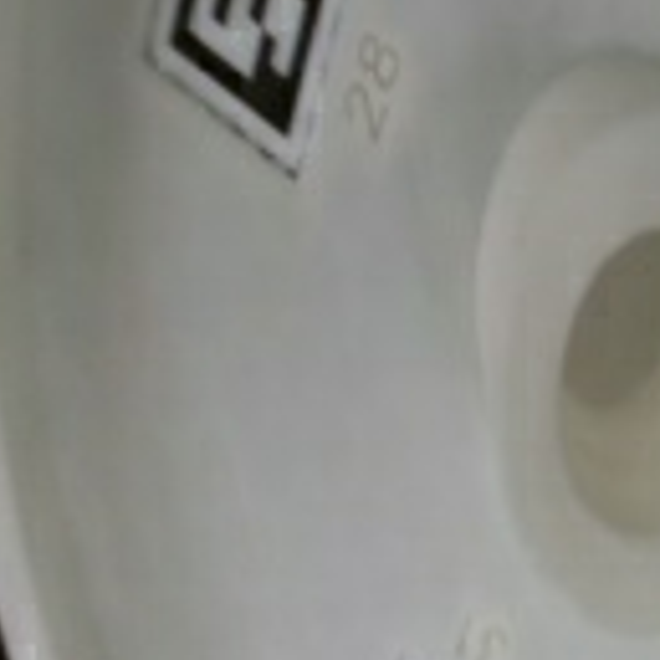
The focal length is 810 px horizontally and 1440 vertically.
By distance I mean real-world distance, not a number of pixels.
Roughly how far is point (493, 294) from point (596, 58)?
2.7 cm

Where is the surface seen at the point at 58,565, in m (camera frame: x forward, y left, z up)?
(0.140, 0.045, -0.022)

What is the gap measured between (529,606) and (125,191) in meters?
0.080

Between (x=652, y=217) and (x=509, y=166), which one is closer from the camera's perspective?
(x=652, y=217)

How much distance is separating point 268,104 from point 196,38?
1.2 centimetres

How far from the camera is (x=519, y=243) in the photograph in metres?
0.112

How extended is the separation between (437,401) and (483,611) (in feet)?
0.080

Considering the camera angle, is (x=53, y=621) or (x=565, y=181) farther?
(x=53, y=621)

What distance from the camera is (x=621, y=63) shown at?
0.124 meters

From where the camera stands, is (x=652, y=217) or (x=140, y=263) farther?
(x=140, y=263)

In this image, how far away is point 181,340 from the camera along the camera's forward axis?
0.139m

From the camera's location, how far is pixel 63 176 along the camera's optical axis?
13.2 cm

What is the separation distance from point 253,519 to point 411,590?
2.9 cm

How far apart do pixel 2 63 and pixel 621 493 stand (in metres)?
0.097

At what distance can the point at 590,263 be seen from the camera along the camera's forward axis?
104 mm

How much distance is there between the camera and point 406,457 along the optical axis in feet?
0.458

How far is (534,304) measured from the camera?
106 millimetres

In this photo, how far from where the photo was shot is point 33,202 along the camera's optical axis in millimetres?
131

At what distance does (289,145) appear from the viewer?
0.132 meters

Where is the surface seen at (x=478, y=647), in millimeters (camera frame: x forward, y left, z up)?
(145, -27, -33)

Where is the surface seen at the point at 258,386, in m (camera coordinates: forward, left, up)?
(0.139, 0.012, -0.005)
